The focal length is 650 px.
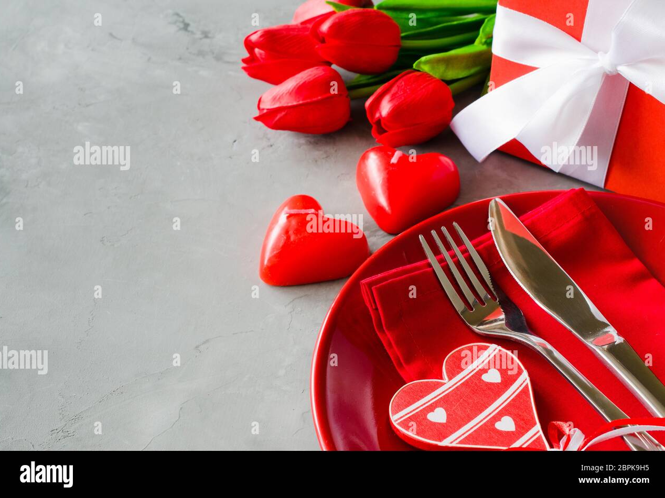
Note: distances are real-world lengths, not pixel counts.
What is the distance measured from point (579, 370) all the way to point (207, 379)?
9.7 inches

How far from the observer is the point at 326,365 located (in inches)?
15.3

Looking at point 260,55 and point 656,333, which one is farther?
point 260,55

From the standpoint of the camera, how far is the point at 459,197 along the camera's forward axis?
558 millimetres

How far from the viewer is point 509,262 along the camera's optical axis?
42 centimetres

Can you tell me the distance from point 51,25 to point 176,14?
0.15m

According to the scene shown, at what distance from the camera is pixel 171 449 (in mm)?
427

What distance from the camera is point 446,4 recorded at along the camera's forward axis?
639 mm

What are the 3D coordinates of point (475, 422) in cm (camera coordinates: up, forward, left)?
(-9, 35, -8)

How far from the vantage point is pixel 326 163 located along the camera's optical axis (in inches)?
23.4

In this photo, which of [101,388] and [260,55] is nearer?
[101,388]

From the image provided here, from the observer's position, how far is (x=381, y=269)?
44cm

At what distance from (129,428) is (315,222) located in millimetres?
200

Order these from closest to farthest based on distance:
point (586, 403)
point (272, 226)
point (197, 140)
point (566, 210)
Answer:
point (586, 403) → point (566, 210) → point (272, 226) → point (197, 140)

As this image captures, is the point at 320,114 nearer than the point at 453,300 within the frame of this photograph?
No

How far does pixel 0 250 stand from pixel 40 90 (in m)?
0.22

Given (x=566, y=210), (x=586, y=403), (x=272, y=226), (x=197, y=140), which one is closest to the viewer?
(x=586, y=403)

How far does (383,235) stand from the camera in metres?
0.54

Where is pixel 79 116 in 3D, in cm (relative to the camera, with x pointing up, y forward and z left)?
(14, 66, 26)

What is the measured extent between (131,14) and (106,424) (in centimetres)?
53

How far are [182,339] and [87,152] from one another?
0.25m

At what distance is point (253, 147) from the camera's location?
616mm

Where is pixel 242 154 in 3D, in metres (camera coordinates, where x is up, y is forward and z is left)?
(0.09, 0.61, 0.08)
